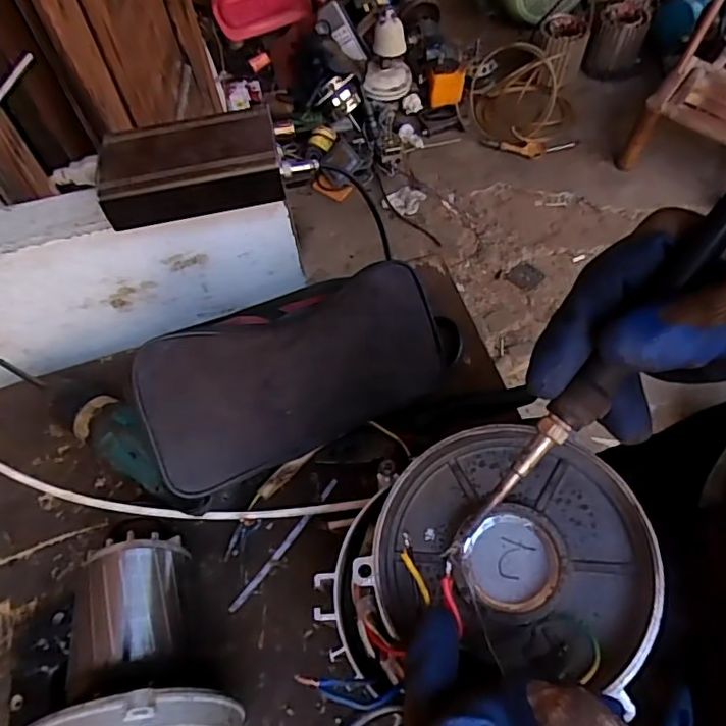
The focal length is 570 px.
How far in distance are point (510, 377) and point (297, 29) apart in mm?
1333

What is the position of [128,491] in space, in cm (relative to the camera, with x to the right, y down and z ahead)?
(-19.8, 10.9, 48.0)

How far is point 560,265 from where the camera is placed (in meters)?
1.527

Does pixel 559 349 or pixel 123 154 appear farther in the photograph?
pixel 123 154

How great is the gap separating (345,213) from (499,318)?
59.2cm

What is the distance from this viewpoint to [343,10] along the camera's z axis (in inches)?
66.26

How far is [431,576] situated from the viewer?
0.971 feet

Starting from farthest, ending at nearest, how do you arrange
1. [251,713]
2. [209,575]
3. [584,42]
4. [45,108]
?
[584,42]
[45,108]
[209,575]
[251,713]

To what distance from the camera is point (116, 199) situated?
442 mm

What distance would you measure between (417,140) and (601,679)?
1.704m

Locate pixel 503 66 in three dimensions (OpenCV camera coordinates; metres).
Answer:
(0.431, -0.911, 1.747)

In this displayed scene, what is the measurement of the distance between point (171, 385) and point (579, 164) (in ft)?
5.269

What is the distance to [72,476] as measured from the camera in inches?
19.25

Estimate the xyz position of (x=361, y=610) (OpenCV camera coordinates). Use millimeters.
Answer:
(-1, 126, 290)

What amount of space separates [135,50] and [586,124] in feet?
4.414

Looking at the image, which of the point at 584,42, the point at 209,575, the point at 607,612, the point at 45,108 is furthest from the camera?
the point at 584,42

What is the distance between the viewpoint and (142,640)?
34.5cm

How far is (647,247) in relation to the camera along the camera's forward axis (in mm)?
235

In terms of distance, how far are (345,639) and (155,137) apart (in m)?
0.414

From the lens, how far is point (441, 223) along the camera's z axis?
160.7cm

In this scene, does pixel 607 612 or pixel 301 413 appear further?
pixel 301 413

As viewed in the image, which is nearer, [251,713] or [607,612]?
[607,612]

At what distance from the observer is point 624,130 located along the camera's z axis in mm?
1695
